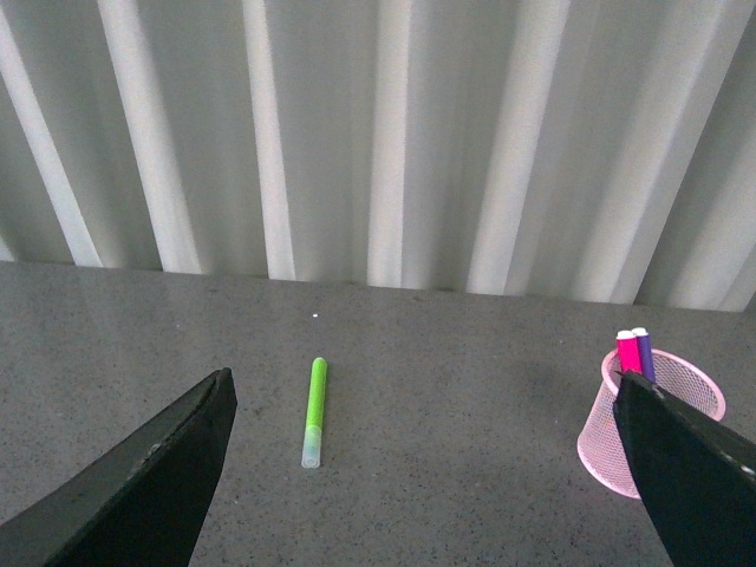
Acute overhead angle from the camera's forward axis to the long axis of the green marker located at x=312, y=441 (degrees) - 4°
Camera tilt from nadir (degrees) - 60°
